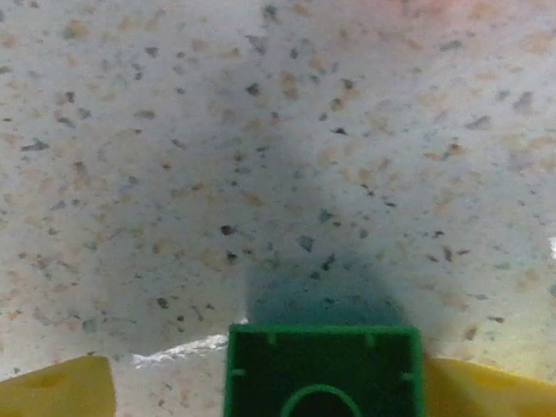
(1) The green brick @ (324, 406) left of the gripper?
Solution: No
